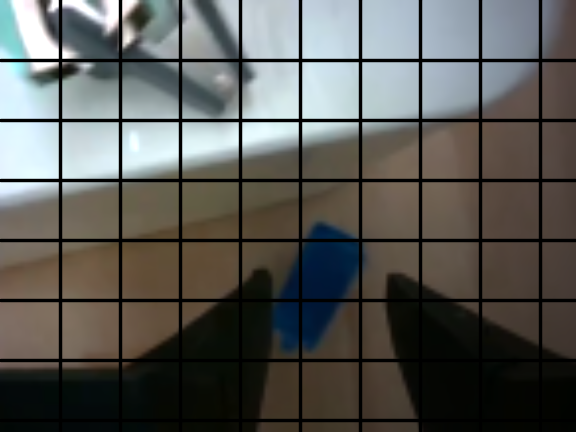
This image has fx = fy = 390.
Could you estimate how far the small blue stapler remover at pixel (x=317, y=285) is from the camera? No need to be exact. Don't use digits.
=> one hundred thirty-seven millimetres
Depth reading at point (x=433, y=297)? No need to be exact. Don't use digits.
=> eighty-six millimetres
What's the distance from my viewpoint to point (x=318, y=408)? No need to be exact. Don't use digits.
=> one hundred fifty-three millimetres
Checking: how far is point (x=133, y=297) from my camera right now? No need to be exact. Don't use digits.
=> one hundred fifty-two millimetres
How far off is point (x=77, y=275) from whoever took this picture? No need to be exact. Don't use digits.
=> one hundred fifty-one millimetres
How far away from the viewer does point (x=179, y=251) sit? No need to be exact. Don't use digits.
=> one hundred fifty-five millimetres
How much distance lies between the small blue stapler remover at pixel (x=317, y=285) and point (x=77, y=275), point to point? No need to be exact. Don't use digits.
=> ninety-three millimetres
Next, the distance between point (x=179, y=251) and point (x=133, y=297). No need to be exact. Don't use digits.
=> twenty-four millimetres
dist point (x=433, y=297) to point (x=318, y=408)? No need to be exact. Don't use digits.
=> ninety-two millimetres
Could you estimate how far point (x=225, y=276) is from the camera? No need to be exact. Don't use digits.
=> one hundred fifty-six millimetres
